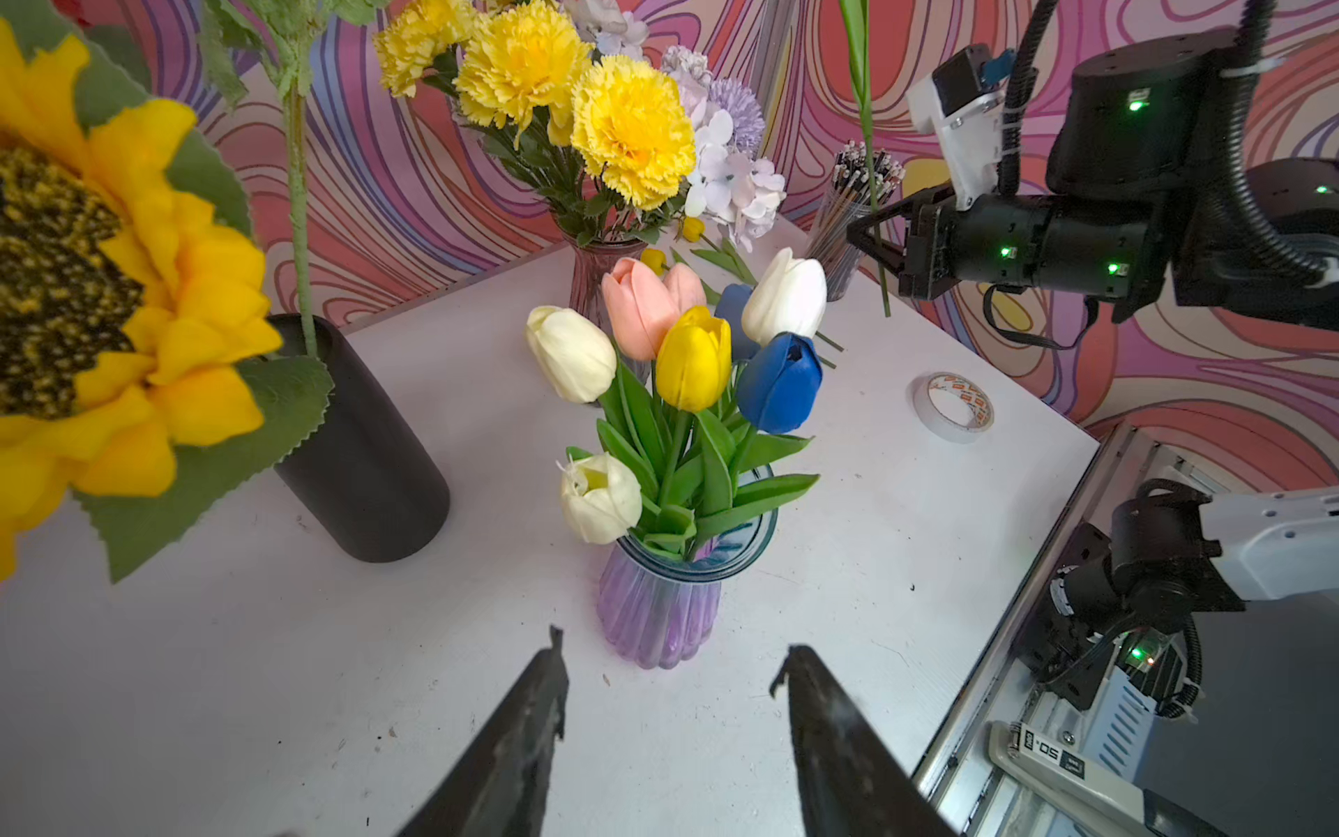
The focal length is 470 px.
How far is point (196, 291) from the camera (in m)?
0.087
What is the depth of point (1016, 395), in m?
0.650
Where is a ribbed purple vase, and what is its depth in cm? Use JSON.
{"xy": [657, 602], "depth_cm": 31.8}
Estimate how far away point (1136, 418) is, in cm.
64.0
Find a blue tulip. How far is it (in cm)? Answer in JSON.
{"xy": [783, 376], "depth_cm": 18.2}
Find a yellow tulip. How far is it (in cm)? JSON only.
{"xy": [694, 350], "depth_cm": 19.1}
